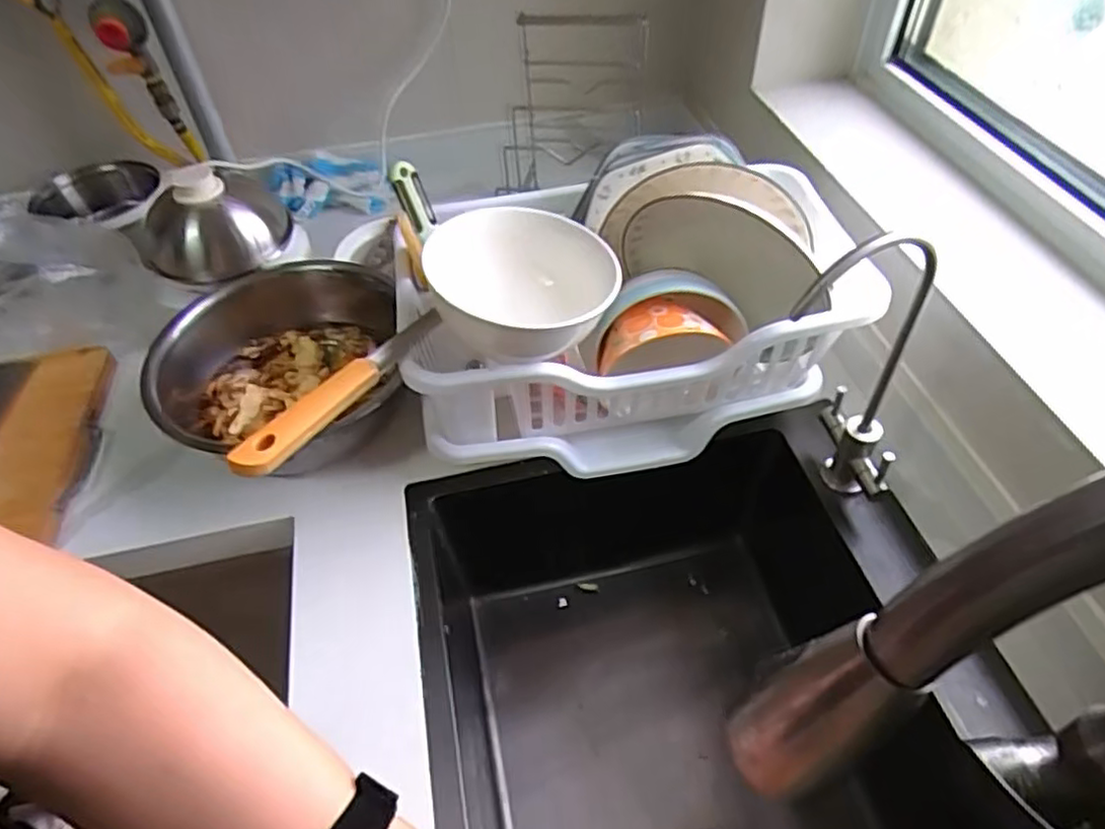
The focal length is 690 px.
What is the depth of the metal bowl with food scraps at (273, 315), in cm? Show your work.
Endpoints: (139, 380), (401, 380)
Physical size ≈ 26.4 cm
Apparent size = 401 - 139 = 262 px
Depth = focal length * physical size / apparent size = 690 * 26.4 / 262 = 69.5 cm
